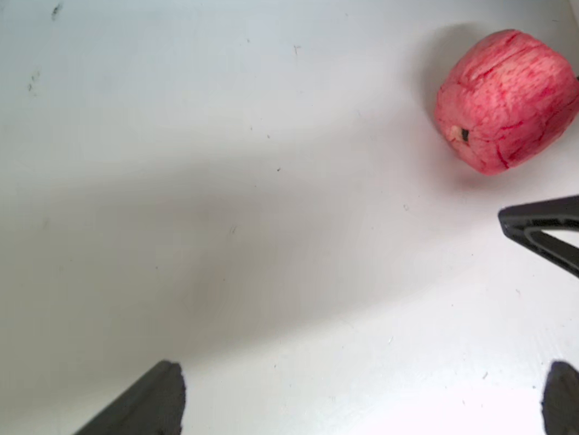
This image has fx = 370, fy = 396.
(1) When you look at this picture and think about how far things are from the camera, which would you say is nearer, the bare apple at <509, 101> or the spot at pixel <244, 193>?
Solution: the bare apple at <509, 101>
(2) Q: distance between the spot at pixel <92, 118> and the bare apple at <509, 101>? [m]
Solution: about 0.210m
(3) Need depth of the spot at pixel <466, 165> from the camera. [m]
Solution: about 0.208m
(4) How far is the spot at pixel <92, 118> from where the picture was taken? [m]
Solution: about 0.206m
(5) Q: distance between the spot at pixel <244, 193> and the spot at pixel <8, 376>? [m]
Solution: about 0.118m
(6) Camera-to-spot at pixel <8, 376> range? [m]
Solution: about 0.191m
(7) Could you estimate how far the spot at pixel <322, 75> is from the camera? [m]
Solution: about 0.213m
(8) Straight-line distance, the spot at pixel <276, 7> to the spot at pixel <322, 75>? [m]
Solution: about 0.049m
